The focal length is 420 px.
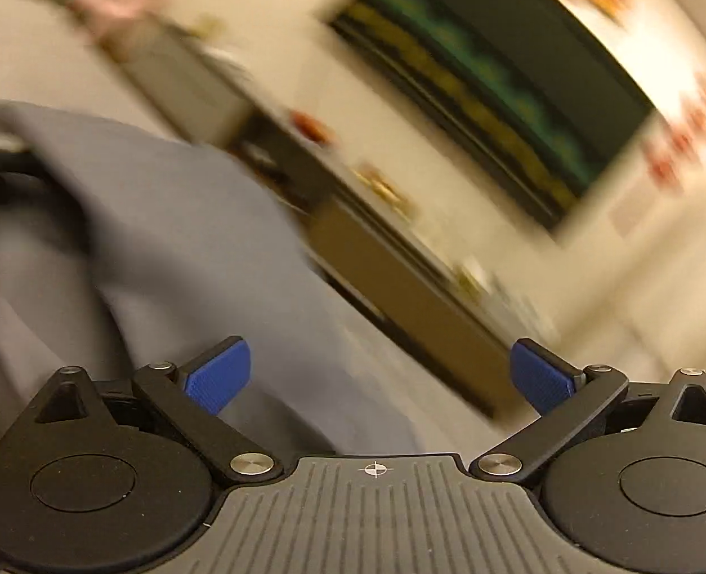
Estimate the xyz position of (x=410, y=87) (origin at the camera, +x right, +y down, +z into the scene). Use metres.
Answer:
(0.239, -0.849, 1.643)

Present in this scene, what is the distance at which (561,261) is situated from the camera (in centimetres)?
184.2

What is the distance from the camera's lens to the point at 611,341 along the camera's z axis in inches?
61.44

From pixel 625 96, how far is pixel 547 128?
449 mm

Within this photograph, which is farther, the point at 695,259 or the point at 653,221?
the point at 653,221

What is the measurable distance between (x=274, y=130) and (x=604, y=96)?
1468 millimetres

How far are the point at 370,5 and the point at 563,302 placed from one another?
66.17 inches

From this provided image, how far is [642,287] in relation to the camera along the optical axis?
1.561 meters

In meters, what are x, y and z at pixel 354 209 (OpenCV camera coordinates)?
(0.007, -0.300, 1.609)

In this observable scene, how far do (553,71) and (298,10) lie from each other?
1231mm

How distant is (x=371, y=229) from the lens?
1607 millimetres

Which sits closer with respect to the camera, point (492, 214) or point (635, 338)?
point (635, 338)

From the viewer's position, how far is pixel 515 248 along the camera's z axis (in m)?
1.861

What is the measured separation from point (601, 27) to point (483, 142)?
0.912 metres

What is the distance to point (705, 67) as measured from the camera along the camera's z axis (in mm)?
1403

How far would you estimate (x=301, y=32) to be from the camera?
1.724 m

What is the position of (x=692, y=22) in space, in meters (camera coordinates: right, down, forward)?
(1.804, -1.382, 1.344)

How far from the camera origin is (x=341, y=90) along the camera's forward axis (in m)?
1.778

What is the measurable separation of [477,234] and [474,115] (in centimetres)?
54.8

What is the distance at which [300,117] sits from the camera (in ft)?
5.740
